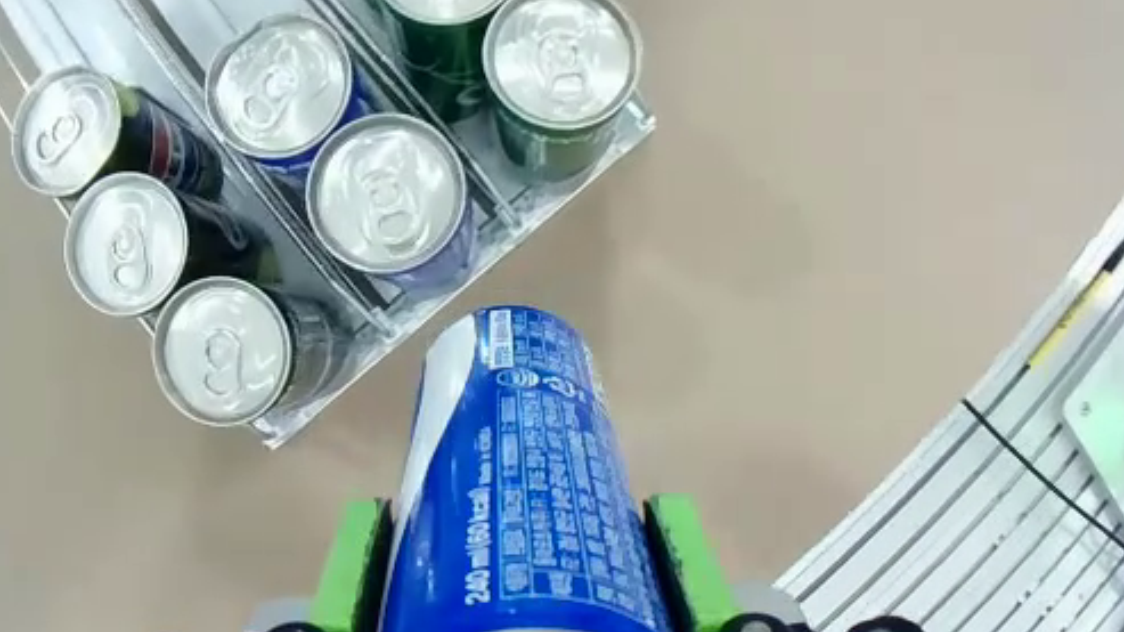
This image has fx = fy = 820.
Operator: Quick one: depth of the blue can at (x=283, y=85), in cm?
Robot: 26.1 centimetres
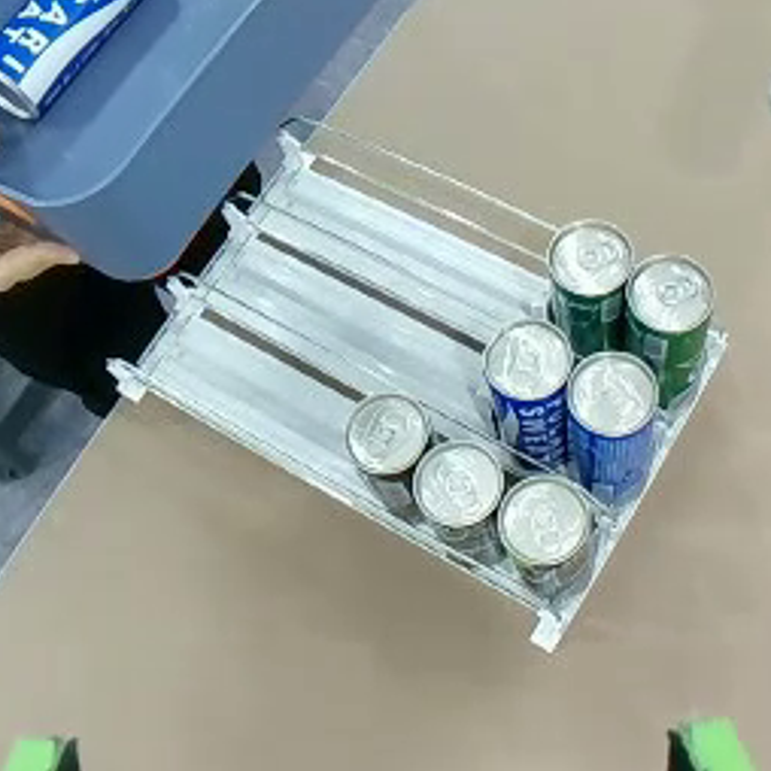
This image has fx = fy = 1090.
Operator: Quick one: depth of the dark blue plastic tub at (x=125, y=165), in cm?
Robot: 54.5 centimetres
